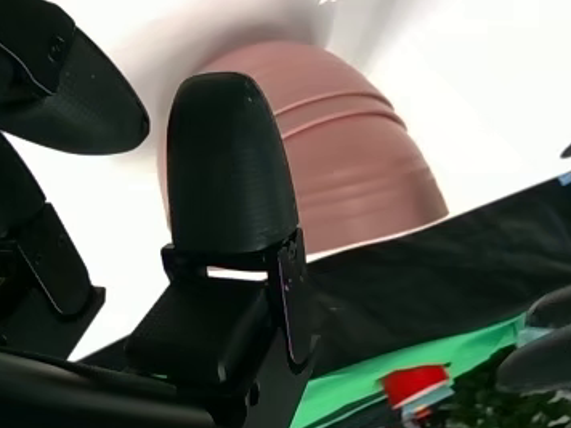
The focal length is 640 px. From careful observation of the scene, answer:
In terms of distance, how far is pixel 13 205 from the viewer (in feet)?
0.349

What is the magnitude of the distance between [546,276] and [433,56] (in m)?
0.678

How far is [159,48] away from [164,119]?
0.052 meters

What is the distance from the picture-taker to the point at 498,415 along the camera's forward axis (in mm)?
3531

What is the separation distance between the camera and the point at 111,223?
0.392 m

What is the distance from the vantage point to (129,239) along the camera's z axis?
16.54 inches

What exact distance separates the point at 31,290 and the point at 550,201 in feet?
3.404

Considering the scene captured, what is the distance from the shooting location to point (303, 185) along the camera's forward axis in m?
0.277

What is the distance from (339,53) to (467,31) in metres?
0.098

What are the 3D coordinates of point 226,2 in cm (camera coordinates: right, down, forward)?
(-2.6, -9.2, 28.2)

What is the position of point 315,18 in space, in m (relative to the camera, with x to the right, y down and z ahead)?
(0.014, -0.097, 0.322)

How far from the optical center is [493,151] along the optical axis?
0.628 meters

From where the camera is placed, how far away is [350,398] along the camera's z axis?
0.972m

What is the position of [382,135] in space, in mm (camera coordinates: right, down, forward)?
(42, -34, 286)

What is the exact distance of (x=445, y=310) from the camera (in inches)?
36.05

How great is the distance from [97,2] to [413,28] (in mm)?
195

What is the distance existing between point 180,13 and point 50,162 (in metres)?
0.103

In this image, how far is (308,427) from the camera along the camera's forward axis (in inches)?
42.42
